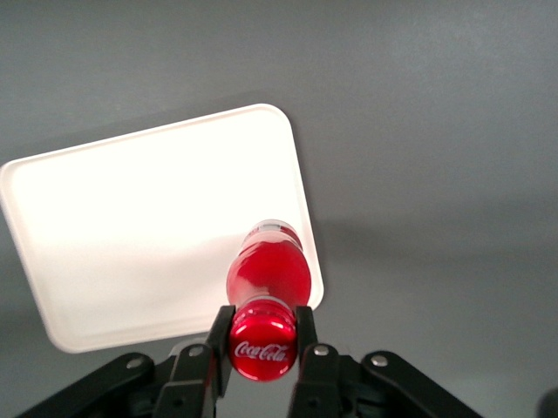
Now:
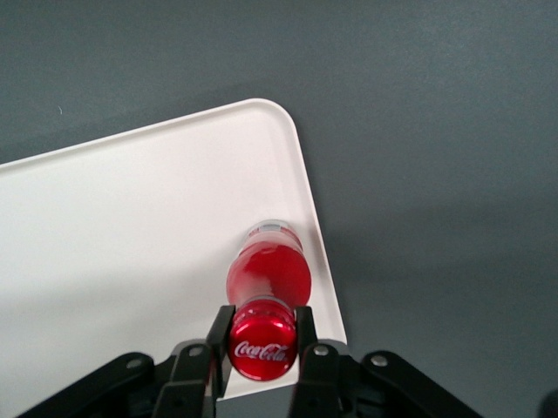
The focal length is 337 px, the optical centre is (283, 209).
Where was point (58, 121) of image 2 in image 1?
[116, 114]
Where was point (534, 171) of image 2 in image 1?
[472, 165]
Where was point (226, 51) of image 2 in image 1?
[240, 66]
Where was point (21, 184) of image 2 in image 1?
[88, 159]
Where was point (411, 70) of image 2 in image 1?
[380, 85]
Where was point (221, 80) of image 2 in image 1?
[236, 87]
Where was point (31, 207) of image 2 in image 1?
[94, 177]
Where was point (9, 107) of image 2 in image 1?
[81, 102]
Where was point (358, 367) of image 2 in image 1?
on the gripper
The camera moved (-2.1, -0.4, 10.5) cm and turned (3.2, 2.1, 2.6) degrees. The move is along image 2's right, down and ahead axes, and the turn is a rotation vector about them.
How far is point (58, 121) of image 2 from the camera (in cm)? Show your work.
Match in image 1: (116, 114)
Lens distortion: small
Without the rotation = (116, 114) rotated by (-3.2, -2.1, -2.6) degrees = (99, 140)
Disparity in x = 99 − 58 = 41 px
Pixels from centre = 99 − 283 = -184 px
Depth = (focal length × move right − pixels from centre × move ahead) ÷ disparity = (337 × (-2.1) − (-184) × 10.5) ÷ 41 = (-707.7 − (-1932)) ÷ 41 = 1224.3 ÷ 41 = 29.9 cm
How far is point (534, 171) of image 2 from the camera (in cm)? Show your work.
Match in image 1: (472, 165)
Lens distortion: small
Without the rotation = (472, 165) rotated by (-3.2, -2.1, -2.6) degrees = (453, 177)
Disparity in x = 453 − 534 = -81 px
Pixels from centre = 453 − 283 = 170 px
Depth = (focal length × move right − pixels from centre × move ahead) ÷ disparity = (337 × (-2.1) − 170 × 10.5) ÷ (-81) = (-707.7 − 1785) ÷ (-81) = -2492.7 ÷ (-81) = 30.8 cm
